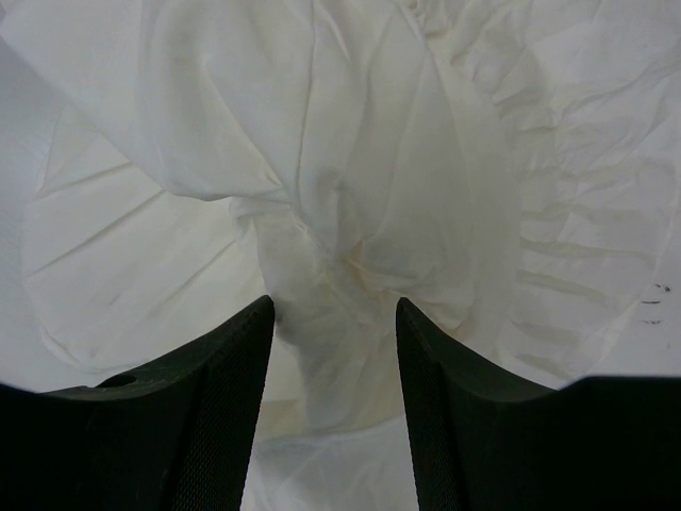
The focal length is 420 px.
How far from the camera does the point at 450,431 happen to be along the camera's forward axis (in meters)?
0.067

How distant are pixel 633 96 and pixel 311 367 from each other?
21.3 cm

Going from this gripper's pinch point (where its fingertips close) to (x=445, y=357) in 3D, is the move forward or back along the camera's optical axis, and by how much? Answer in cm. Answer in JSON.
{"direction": "back", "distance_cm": 5.8}

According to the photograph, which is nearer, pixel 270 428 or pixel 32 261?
pixel 270 428

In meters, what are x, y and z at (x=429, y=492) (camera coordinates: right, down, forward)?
(0.017, 0.050, 0.086)

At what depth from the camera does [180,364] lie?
8.6cm

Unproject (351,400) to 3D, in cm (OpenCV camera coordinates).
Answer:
(0.1, 6.2, 17.3)

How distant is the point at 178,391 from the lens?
0.070 meters

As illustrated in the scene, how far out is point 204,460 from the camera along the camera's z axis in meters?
0.081

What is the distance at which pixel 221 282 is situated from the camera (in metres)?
0.208

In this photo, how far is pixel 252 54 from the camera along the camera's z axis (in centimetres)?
11.8

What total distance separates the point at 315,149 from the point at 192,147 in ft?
0.118

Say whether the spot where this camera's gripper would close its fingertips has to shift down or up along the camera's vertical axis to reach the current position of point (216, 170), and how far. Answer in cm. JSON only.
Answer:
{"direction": "up", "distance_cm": 4.3}

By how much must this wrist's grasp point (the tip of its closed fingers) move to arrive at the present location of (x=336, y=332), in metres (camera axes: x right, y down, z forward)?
(0.001, 0.013, 0.020)

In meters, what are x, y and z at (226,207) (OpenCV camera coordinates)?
(-0.063, -0.023, 0.212)

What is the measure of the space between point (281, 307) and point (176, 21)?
103 millimetres

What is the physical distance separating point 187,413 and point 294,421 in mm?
115

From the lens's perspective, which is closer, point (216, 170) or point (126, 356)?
point (216, 170)

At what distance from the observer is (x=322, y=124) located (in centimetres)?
12.7

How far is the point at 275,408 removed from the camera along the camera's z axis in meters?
0.182

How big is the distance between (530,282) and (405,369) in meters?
0.159

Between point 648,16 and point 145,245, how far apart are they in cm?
27.4

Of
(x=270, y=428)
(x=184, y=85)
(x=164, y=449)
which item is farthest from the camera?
(x=270, y=428)

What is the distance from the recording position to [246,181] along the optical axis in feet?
0.411

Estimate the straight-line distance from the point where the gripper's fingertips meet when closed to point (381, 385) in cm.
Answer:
4.9

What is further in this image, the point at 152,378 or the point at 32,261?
the point at 32,261

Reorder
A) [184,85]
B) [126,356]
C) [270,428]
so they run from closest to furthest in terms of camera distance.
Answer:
1. [184,85]
2. [270,428]
3. [126,356]
